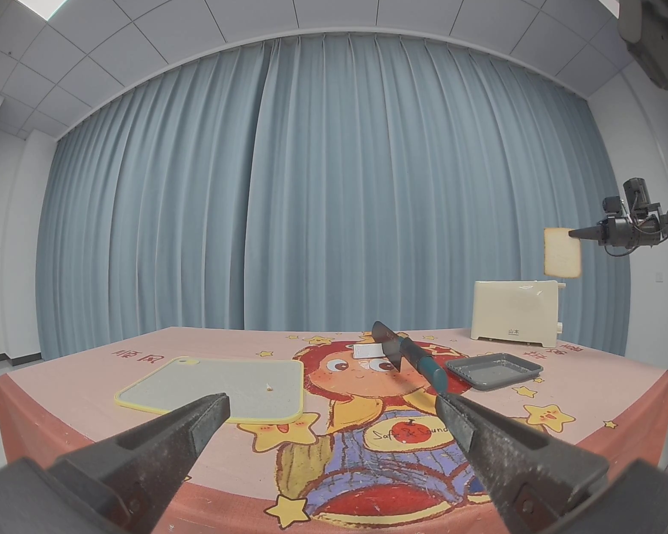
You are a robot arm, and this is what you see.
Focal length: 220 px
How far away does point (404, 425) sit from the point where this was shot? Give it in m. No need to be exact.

0.19 metres or so.

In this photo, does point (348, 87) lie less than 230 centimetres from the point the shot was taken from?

yep

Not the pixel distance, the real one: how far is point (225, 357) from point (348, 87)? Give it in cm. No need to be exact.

Straight line: 166 centimetres.

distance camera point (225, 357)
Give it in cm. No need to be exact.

It's roughly 39 centimetres from the lens.

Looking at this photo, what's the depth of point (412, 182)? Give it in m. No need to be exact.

Point (412, 182) sits about 1.19 metres away.

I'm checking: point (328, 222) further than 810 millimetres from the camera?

yep

